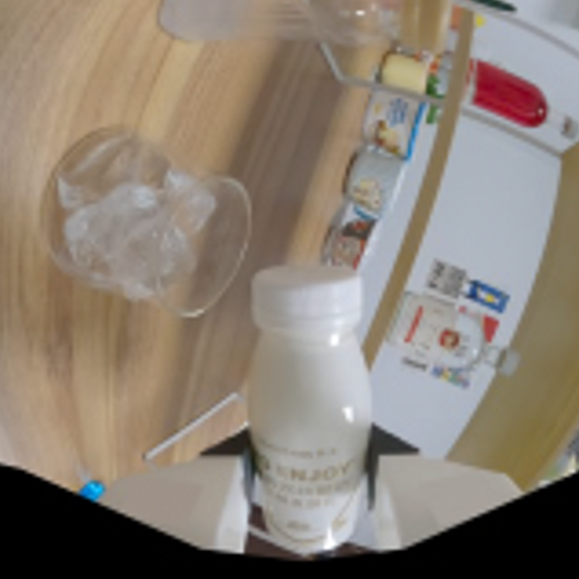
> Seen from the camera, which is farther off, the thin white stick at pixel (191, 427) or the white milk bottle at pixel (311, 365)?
the thin white stick
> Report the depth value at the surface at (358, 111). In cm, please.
around 48.5 cm
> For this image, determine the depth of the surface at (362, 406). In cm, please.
around 10.1 cm
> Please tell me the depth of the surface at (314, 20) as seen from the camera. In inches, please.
around 3.6 in
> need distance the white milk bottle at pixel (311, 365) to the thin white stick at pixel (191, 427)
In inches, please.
around 12.9 in
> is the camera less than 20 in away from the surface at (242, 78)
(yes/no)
yes
